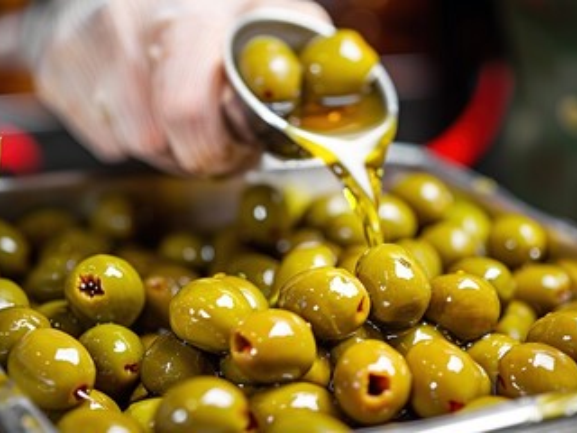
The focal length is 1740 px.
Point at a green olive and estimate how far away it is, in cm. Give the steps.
Location: (208, 313)
Edge pixels: (177, 334), (240, 289)
Size in pixels = √((240 - 177)² + (334 - 289)²) = 77 px
Actual size ≈ 2.1 cm
Distance from the camera = focal length × actual size / size in pixels = 1740 × 2.1 / 77 = 47.5 cm
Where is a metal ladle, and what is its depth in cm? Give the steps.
Location: (280, 125)
Edge pixels: (233, 27), (374, 192)
Size in pixels = √((374 - 233)² + (192 - 27)²) = 217 px
Actual size ≈ 7.1 cm
Distance from the camera = focal length × actual size / size in pixels = 1740 × 7.1 / 217 = 56.9 cm
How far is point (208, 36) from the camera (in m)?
0.591
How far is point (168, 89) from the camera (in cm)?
58.5
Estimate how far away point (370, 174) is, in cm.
55.1
